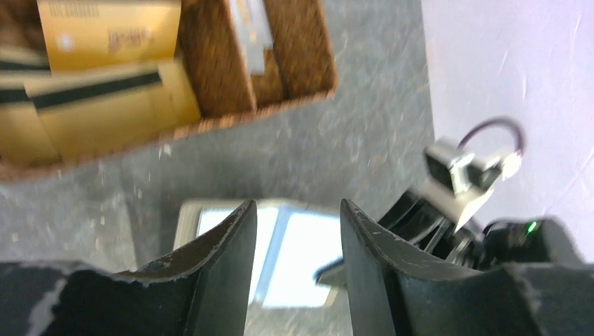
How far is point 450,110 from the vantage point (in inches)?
26.70

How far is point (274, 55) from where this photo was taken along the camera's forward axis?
1.107 feet

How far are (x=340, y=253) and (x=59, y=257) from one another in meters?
0.21

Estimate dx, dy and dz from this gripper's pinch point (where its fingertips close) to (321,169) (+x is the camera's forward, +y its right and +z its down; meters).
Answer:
(0.247, 0.028, -0.018)

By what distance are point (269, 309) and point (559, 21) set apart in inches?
26.34

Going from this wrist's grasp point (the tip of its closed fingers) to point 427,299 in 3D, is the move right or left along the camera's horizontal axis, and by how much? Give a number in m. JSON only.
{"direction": "right", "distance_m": 0.021}

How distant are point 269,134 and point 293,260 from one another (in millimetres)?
144

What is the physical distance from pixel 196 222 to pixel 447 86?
652 millimetres

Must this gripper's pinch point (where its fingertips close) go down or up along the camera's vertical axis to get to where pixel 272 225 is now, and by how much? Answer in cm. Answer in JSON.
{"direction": "down", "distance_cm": 2.5}

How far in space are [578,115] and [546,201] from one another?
0.17 metres

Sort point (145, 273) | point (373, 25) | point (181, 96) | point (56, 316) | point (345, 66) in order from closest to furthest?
point (56, 316)
point (145, 273)
point (181, 96)
point (345, 66)
point (373, 25)

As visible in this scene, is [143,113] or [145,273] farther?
[143,113]

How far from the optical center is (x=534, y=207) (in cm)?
60.1

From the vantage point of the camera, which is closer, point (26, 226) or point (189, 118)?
point (26, 226)

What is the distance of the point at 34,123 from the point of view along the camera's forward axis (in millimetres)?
190

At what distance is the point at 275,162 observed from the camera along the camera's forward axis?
340 millimetres

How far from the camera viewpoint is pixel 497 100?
612mm

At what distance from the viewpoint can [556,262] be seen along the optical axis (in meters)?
0.25

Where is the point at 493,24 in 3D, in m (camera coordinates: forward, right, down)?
(0.593, 0.380, -0.287)

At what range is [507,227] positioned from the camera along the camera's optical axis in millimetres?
291

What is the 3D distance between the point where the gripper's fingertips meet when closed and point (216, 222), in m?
0.09

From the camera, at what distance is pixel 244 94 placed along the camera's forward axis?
0.742 ft

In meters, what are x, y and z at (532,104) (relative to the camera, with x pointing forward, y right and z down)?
(0.574, 0.442, -0.123)

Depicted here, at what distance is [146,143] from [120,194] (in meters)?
0.06

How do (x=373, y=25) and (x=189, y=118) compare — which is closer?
(x=189, y=118)

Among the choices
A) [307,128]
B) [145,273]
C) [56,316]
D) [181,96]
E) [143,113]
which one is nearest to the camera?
[56,316]

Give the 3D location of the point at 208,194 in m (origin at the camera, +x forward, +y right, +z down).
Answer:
(0.282, -0.087, 0.024)
